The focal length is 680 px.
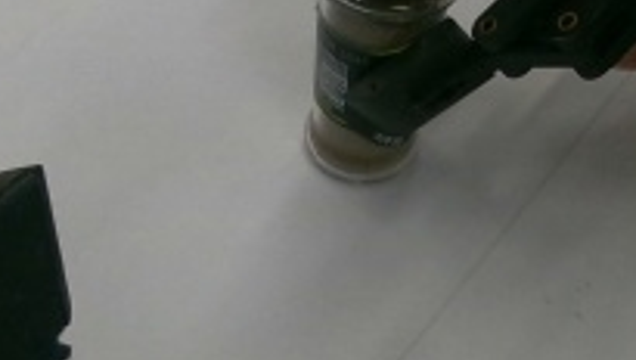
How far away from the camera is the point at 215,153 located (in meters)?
0.247

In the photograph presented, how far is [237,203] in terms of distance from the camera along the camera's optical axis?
23.4cm

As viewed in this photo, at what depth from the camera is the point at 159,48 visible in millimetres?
278

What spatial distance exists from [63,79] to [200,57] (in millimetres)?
52

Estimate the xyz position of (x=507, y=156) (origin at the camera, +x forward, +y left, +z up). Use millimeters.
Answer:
(252, -71, 8)

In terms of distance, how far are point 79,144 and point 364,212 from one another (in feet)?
0.342

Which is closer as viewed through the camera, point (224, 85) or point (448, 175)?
point (448, 175)

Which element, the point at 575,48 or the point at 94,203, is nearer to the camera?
the point at 575,48

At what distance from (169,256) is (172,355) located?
35mm

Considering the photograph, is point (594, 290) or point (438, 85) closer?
point (438, 85)

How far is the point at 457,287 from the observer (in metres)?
0.217

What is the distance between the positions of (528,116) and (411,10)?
105 mm

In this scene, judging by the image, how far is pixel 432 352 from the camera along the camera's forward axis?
203 mm

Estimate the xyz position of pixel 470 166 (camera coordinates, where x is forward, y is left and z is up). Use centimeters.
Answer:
(24.9, -5.7, 0.5)

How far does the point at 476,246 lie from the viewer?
227mm

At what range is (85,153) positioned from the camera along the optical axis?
9.64 inches

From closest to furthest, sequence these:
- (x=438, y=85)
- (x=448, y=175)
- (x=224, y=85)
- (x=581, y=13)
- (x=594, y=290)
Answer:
(x=581, y=13), (x=438, y=85), (x=594, y=290), (x=448, y=175), (x=224, y=85)

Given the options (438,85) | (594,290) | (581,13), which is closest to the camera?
(581,13)

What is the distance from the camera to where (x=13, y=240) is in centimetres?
7.8

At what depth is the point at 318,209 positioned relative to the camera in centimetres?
23.4

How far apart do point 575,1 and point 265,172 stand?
118mm

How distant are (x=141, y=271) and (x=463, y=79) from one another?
0.380 feet

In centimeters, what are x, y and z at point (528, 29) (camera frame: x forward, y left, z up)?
(17.5, -5.4, 3.8)
